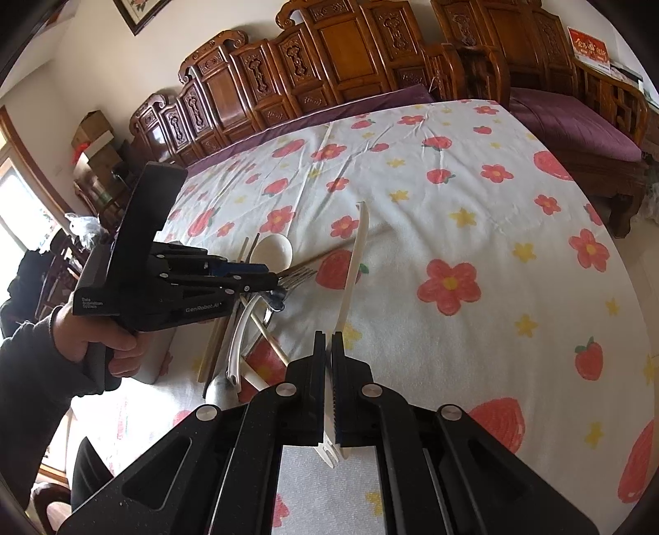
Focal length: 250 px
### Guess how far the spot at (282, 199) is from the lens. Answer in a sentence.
The depth at the spot at (282, 199) is 0.376 metres.

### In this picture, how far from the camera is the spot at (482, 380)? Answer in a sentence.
The depth at the spot at (482, 380) is 0.145 metres.

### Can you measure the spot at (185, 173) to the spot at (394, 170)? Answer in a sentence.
The segment joining the spot at (185, 173) and the spot at (394, 170) has a length of 0.279 metres.

